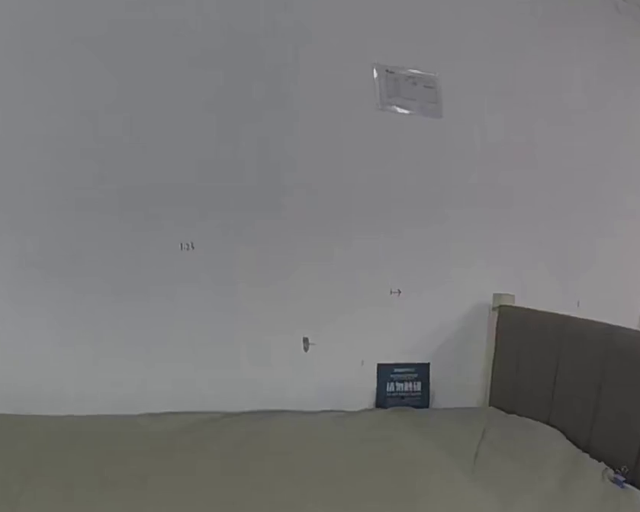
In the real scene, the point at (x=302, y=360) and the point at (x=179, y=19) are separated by four feet, point to point.
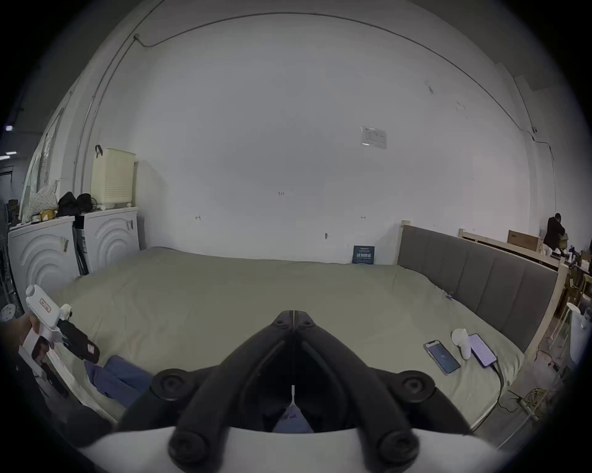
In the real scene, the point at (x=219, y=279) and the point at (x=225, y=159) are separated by three feet, point to point.
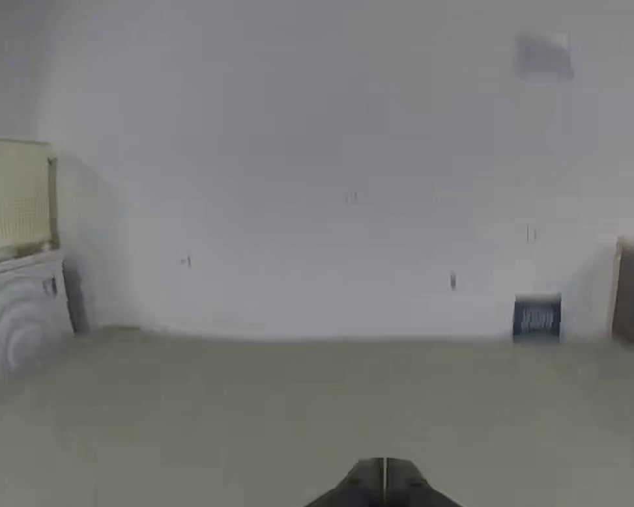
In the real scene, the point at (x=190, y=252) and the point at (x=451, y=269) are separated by three feet, point to point.
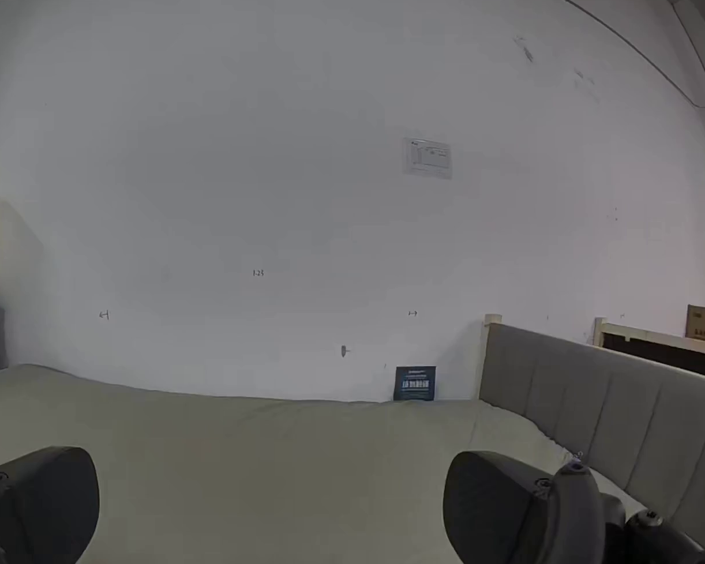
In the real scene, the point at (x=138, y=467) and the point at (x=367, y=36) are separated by six feet, point to point.
